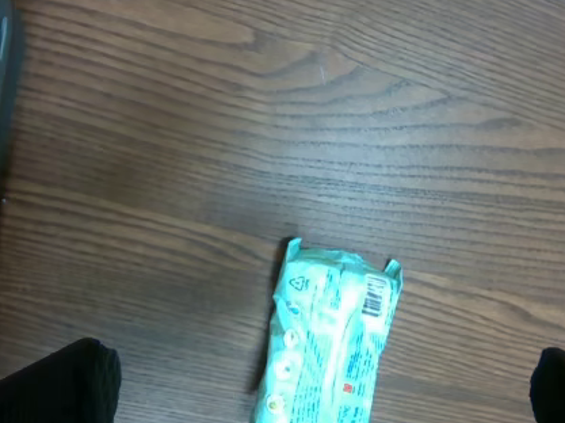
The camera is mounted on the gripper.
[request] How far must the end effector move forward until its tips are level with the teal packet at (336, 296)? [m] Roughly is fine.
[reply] 0.15 m more.
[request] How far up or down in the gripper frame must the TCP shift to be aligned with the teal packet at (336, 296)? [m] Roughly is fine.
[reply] It's 0.09 m down.
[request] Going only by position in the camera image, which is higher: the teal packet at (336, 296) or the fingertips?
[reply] In the camera image, the teal packet at (336, 296) appears higher than the fingertips.
